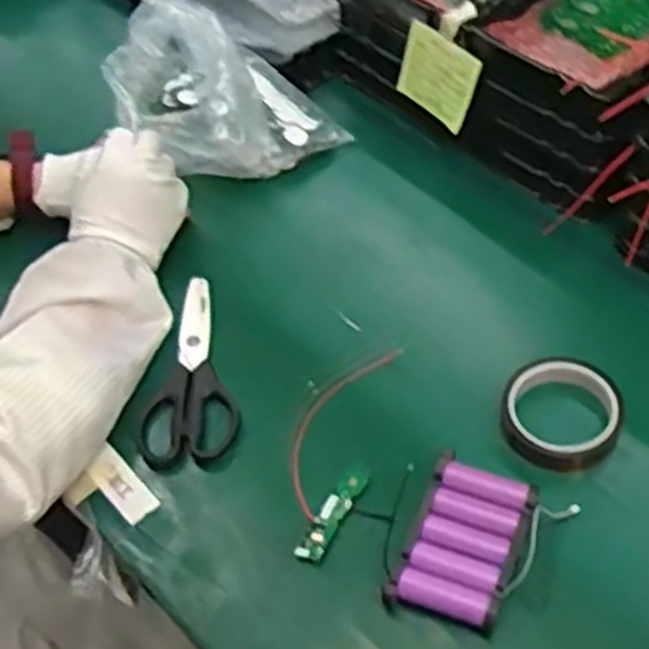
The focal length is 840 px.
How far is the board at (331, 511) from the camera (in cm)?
60.6
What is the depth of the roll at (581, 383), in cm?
65.4
